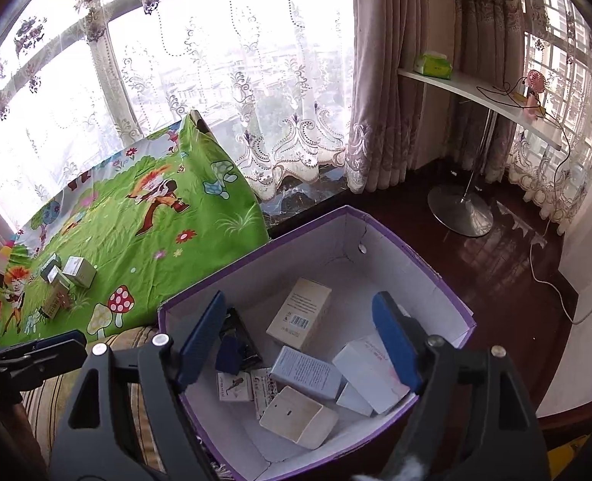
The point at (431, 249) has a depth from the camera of 99.2 centimeters.
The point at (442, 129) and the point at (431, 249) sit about 77.6 centimeters from each other.
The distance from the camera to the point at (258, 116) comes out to 79.5 centimeters.
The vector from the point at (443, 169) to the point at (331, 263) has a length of 141.6 centimeters.
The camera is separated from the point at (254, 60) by 62.3 centimeters.
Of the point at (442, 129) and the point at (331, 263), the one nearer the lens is the point at (331, 263).
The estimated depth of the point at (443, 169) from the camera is 132.3 centimeters.
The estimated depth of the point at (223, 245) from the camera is 31.6 centimeters.
